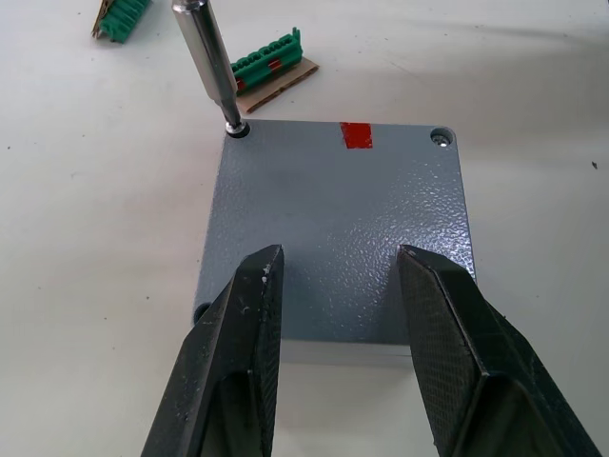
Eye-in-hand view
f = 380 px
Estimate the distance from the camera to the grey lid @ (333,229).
104 millimeters
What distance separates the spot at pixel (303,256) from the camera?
100 millimeters
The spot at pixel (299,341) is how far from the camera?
97 millimeters
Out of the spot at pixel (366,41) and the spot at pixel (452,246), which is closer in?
the spot at pixel (452,246)
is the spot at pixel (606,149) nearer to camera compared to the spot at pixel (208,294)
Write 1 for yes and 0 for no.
0
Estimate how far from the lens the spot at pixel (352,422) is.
111 millimeters
